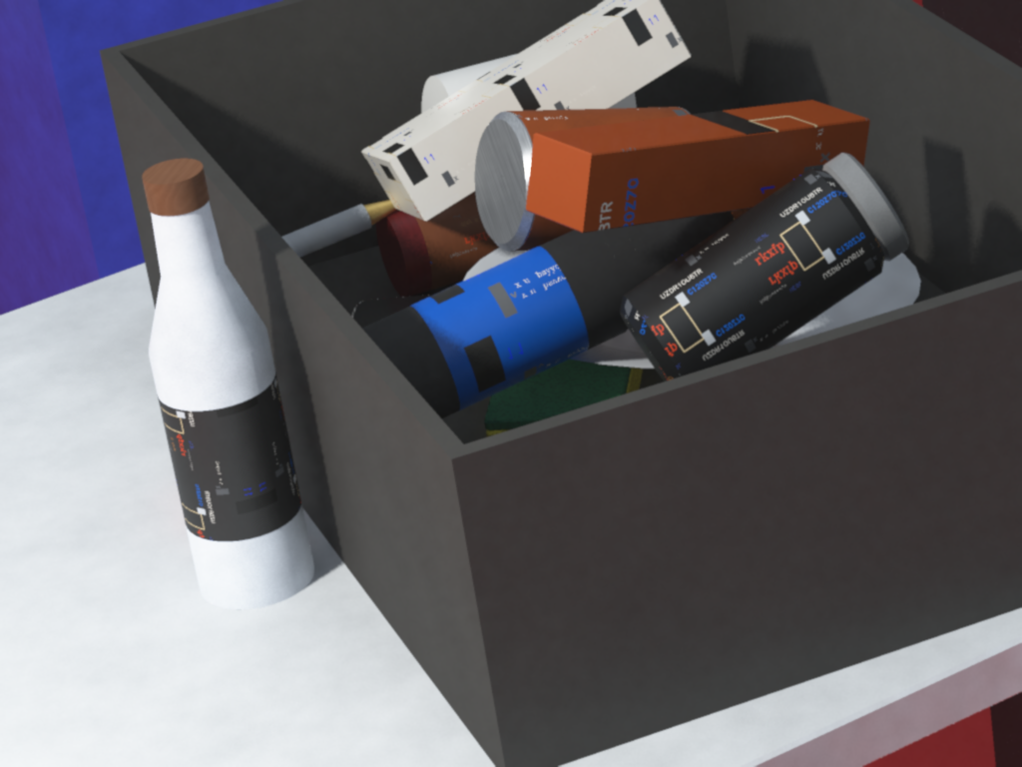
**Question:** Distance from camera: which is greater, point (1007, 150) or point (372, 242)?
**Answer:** point (372, 242)

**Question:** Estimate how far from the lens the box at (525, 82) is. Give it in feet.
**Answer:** 6.2

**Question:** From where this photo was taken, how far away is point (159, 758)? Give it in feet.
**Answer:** 5.3

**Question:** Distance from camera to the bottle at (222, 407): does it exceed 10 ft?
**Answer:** No.

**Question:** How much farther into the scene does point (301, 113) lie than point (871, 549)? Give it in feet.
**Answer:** 1.5

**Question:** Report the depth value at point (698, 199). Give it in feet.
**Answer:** 5.6

